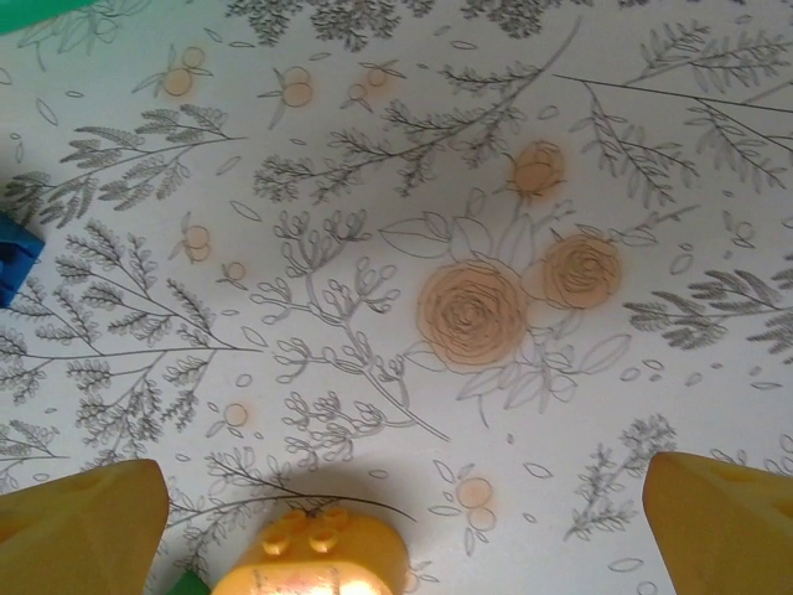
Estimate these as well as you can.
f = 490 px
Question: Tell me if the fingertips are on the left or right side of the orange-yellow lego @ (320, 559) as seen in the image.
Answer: right

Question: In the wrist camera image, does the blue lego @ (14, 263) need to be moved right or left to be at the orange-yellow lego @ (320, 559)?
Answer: right

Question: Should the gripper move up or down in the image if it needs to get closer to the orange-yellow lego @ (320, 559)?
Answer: down

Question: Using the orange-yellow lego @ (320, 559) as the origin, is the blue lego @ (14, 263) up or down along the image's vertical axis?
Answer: up

